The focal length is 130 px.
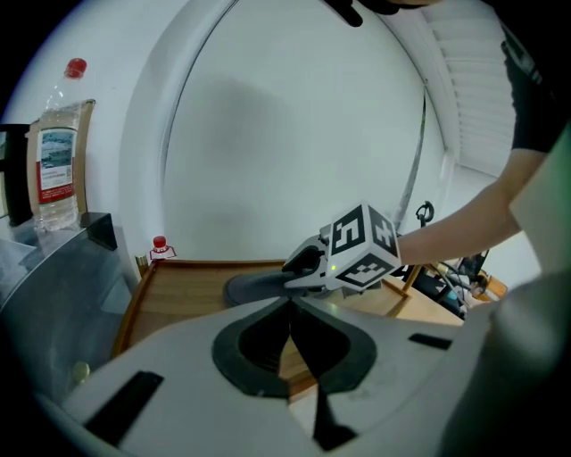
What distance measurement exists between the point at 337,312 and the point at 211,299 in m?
0.237

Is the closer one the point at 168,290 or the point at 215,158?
the point at 168,290

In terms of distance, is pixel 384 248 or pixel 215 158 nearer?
pixel 384 248

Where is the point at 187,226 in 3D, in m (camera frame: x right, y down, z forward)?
(-0.318, -0.006, 0.371)

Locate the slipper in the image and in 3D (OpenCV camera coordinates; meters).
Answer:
[253, 288], at (-0.059, 0.108, 0.221)

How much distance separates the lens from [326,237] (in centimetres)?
21.8

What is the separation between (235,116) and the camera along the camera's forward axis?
317 millimetres

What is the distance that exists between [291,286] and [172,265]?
27.1 cm

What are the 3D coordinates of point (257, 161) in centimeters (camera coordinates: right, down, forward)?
(-9.7, -21.7, 40.3)

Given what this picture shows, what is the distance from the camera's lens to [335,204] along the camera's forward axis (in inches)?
25.17

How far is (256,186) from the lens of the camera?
1.425ft

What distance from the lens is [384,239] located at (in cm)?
12.4

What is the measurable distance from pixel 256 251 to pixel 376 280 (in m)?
0.453

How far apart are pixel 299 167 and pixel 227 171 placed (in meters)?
0.257

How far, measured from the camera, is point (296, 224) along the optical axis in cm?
57.3

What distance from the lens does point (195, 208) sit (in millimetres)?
366

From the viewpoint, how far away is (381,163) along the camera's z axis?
70.0 centimetres

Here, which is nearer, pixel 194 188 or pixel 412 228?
pixel 194 188
